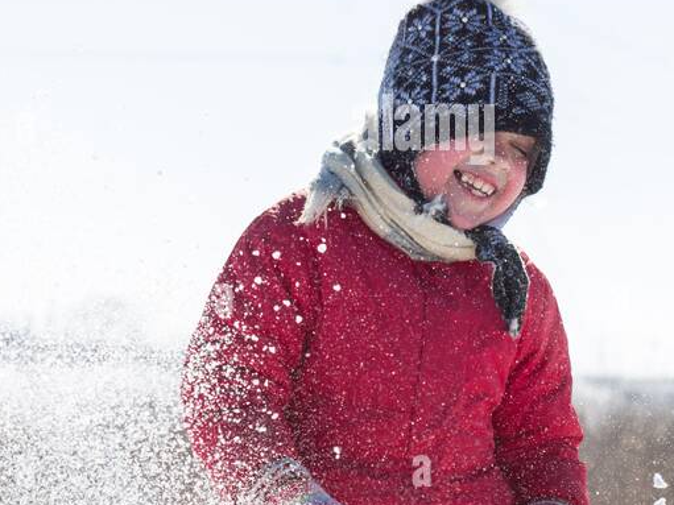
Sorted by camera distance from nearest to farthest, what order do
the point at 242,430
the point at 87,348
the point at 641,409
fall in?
1. the point at 242,430
2. the point at 87,348
3. the point at 641,409

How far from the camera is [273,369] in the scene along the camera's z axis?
6.92ft

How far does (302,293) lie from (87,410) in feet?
4.75

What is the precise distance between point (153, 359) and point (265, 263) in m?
1.25

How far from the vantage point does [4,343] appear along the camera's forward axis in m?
3.84

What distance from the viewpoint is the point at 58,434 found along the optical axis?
11.2 ft

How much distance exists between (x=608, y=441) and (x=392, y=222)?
4315 millimetres

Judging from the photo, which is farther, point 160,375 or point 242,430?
point 160,375

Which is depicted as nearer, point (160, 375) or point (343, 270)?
point (343, 270)

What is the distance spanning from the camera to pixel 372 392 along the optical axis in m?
2.14

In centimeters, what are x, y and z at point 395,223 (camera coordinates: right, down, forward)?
(11, -5, 222)

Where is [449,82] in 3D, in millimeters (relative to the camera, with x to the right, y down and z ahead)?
(225, -341, 2382)

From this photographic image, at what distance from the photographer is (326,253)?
2180 millimetres

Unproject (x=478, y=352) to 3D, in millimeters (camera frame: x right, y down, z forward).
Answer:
(263, 186, 2228)

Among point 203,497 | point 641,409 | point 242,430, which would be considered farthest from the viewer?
point 641,409

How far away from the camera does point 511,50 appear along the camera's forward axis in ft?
7.98

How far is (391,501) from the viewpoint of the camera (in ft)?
6.90

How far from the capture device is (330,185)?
7.31ft

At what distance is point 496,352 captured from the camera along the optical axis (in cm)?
226

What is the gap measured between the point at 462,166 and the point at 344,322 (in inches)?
15.6

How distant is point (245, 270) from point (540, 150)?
697 mm

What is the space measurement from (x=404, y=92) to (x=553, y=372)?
64cm

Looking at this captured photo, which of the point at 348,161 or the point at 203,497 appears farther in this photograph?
the point at 203,497
